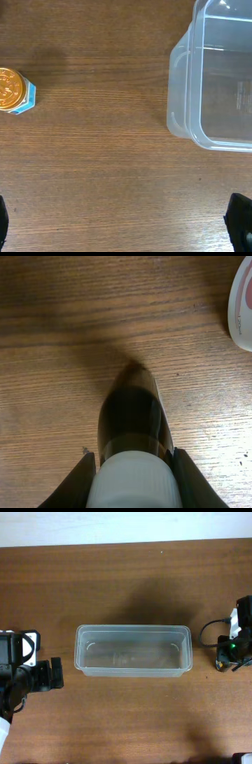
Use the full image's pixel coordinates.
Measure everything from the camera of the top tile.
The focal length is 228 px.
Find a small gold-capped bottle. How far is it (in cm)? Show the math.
Position in the image: (5, 91)
Edge pixels: (2, 111), (15, 71)
Apparent size = √((15 − 2)² + (111 − 71)²) = 42 px
True size ≈ 4.0 cm
Distance = focal length × true size ÷ apparent size = 228 × 4.0 ÷ 42 = 21.7 cm
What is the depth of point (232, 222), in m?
0.092
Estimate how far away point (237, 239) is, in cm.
8.8
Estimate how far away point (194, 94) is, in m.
0.182
